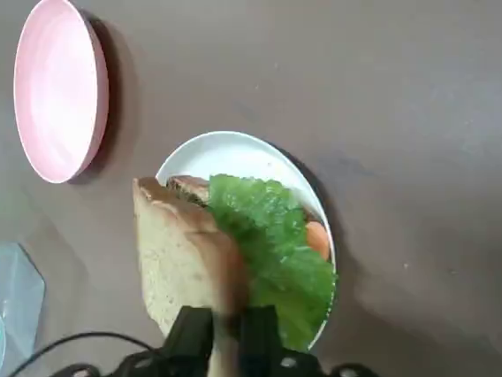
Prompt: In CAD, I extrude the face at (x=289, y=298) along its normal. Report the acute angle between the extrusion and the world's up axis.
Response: About 20 degrees

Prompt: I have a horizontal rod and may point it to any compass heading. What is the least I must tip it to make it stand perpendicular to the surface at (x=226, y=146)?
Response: About 51 degrees

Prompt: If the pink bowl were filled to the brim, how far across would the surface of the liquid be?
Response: About 192 mm

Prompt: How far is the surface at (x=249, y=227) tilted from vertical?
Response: About 60 degrees

